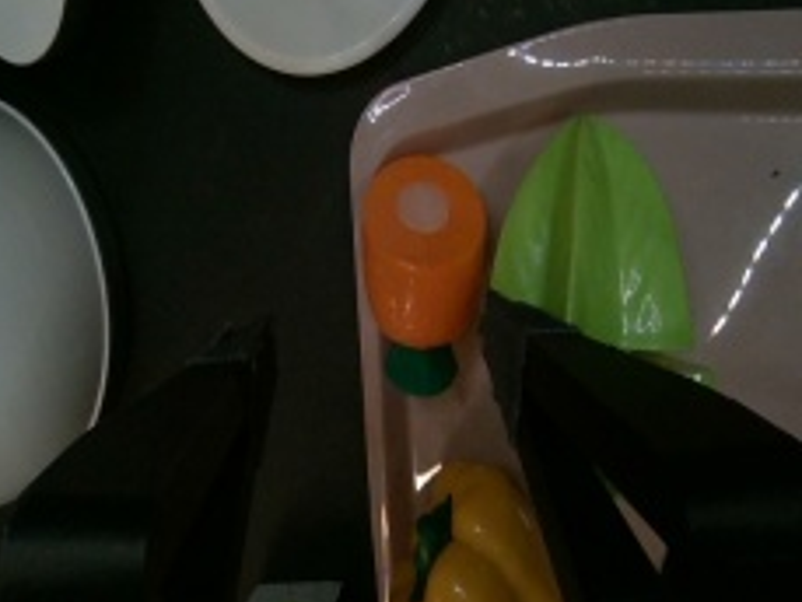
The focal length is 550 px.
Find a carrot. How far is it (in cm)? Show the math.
Location: (429, 253)
Endpoints: (365, 252), (485, 252)
Span in pixels = 485 - 365 = 120 px
Actual span ≈ 3.3 cm
Depth = focal length × actual span / span in pixels = 550 × 3.3 / 120 = 15.1 cm
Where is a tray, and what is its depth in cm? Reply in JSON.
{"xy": [709, 85], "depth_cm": 14.4}
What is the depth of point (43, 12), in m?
0.181
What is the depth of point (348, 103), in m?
0.178
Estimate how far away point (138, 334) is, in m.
0.212
